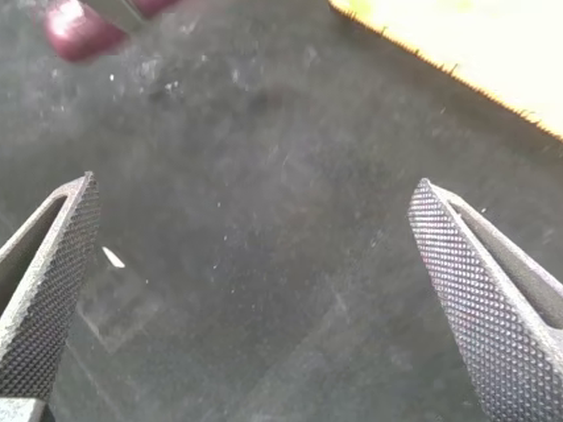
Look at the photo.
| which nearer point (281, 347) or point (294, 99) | point (281, 347) |
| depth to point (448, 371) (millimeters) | 268 |
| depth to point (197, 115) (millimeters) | 335 |
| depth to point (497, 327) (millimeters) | 98 |
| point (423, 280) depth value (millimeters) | 287 |
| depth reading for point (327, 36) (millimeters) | 357 |
